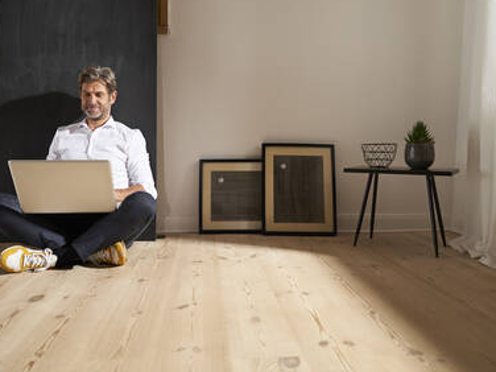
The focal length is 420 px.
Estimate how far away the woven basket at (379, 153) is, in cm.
272.9
